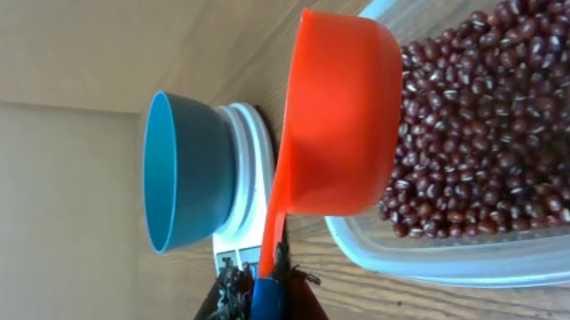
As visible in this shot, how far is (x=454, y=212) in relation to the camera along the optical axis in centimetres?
19.3

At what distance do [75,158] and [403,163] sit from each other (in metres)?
1.103

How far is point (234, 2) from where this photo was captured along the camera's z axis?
55.2 cm

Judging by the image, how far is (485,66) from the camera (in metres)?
0.179

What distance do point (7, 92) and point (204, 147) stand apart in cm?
81.6

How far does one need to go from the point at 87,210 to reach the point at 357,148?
116.0 cm

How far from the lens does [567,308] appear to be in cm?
19.1

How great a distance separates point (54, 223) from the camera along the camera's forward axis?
1.084m

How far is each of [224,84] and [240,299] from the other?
0.518 m

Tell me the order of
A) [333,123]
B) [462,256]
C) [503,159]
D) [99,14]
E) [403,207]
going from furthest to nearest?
[99,14]
[403,207]
[503,159]
[462,256]
[333,123]

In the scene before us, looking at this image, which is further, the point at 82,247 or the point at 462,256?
the point at 82,247

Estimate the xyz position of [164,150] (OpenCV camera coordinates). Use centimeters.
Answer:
(-14.5, -1.3, 51.9)

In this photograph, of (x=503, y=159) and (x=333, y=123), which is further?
(x=503, y=159)

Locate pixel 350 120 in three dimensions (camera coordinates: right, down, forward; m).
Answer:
(0.016, -0.010, 0.106)

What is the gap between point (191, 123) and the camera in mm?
398

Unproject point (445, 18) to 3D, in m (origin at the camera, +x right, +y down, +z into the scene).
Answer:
(0.068, -0.060, 0.182)

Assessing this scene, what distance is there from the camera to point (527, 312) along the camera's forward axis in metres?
0.207

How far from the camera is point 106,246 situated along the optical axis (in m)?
1.139

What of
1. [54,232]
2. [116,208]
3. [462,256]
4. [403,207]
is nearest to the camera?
[462,256]

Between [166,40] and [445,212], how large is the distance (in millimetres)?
694

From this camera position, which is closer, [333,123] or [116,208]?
[333,123]

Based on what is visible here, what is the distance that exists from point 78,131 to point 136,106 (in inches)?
6.98

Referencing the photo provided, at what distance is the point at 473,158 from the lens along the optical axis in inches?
7.36
